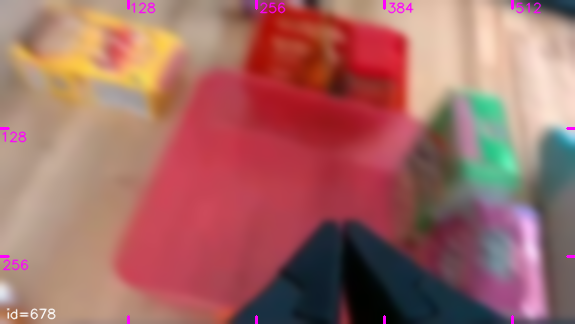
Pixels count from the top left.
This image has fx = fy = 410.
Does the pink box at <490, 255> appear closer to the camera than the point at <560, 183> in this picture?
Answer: yes
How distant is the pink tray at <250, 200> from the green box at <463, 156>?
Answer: Roughly 17.9 cm.
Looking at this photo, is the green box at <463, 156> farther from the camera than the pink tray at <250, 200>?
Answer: no
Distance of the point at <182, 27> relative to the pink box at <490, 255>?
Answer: 38.5 cm
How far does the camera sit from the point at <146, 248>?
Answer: Depth: 29.9 cm.
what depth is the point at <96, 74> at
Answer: Roughly 35.2 cm.
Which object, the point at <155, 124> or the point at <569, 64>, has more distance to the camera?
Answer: My answer is the point at <569, 64>.
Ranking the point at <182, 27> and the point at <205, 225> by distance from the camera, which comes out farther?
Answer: It would be the point at <182, 27>.
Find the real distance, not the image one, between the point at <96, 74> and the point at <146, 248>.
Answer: Around 15.6 cm.
